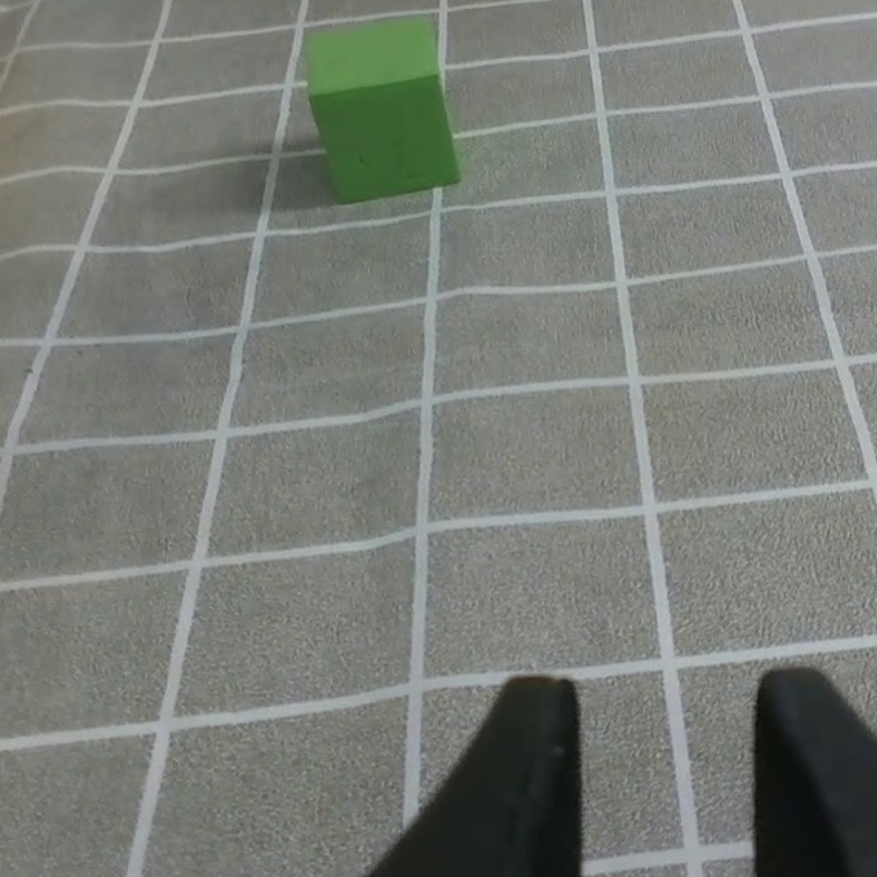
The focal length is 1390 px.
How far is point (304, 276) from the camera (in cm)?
37.7
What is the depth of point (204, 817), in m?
0.26
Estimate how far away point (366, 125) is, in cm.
38.7
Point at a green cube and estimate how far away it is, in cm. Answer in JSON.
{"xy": [372, 63], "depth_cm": 38.8}
